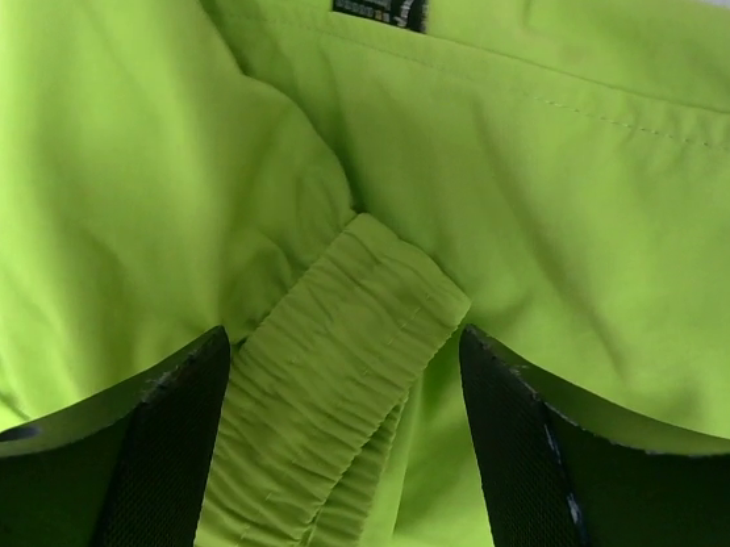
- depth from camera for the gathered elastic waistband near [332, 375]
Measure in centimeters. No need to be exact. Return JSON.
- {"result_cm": 15}
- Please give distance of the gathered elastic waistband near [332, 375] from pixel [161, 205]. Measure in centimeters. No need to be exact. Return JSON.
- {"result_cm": 7}
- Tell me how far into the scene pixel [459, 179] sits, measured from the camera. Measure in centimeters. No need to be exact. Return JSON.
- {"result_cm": 16}
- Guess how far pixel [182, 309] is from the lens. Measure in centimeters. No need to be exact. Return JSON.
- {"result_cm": 15}
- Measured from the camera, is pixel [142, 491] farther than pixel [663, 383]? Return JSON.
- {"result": false}
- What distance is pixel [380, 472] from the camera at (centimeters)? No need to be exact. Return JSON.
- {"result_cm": 16}
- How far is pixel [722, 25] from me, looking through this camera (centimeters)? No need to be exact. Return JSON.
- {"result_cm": 13}
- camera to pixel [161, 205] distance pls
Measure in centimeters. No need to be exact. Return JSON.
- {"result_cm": 14}
